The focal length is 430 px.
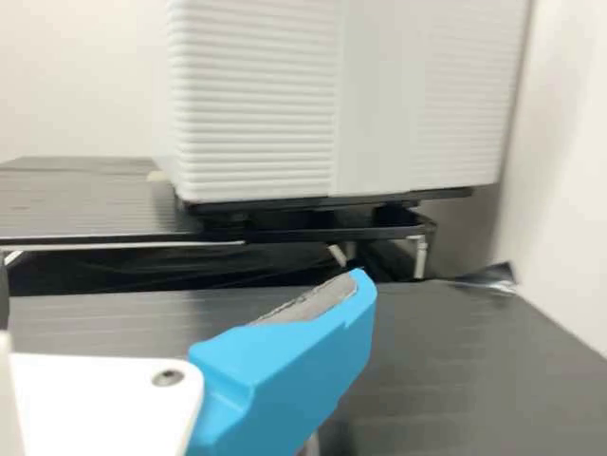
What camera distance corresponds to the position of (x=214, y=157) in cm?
33.1

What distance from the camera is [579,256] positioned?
1.124 feet

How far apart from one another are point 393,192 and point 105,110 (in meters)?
0.809

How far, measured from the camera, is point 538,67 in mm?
362

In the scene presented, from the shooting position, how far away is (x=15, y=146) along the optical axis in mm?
951

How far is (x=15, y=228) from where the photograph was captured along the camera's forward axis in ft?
1.367

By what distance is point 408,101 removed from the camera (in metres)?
0.356

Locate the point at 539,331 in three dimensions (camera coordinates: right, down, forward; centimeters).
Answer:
(13.5, 5.9, 24.7)

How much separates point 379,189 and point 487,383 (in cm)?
20.5

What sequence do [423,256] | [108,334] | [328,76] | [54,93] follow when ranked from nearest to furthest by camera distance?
[108,334] < [328,76] < [423,256] < [54,93]

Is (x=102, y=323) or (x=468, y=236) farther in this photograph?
(x=468, y=236)

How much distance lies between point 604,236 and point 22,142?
1072 mm

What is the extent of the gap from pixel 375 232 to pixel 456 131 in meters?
0.118

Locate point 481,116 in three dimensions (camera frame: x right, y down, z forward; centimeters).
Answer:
(15.4, -9.7, 37.3)

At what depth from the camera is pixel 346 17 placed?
32.5cm

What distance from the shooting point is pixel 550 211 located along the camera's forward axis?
1.198 ft

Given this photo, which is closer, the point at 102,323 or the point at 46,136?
the point at 102,323

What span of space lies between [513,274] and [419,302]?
7.2cm

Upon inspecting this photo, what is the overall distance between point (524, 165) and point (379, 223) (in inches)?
5.47

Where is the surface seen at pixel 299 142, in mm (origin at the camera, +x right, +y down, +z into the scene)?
(-4, -69, 347)

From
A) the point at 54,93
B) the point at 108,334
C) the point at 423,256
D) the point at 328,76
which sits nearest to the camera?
the point at 108,334

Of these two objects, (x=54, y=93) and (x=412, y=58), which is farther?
(x=54, y=93)

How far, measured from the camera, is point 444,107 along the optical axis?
1.195 ft
